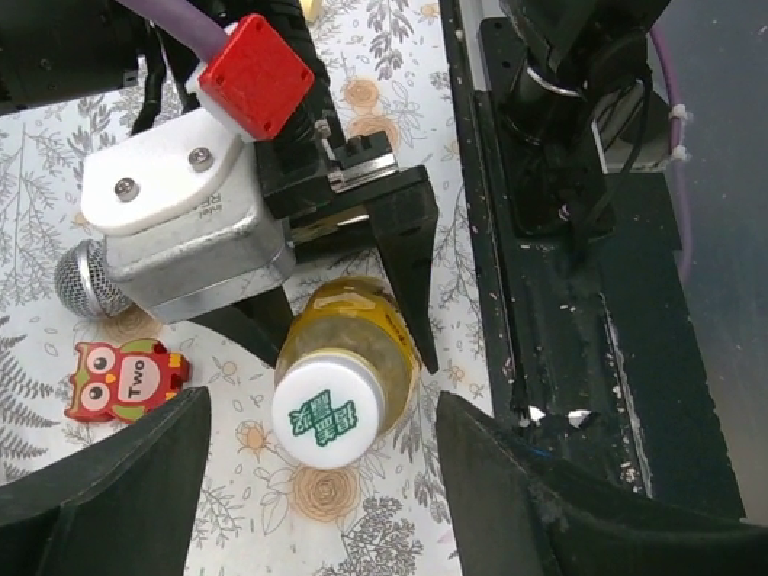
how far away is the bottle located at [347, 367] from the red owl sticker located at [122, 385]
About 24.1 centimetres
Give the depth of the red owl sticker relative to the camera.
About 34.9 centimetres
To pick up the white cap located at [328, 402], how wide is it across?
About 2.9 centimetres
Checking: how far is the white cap located at [328, 402] from my camera right now?
About 14.8 centimetres
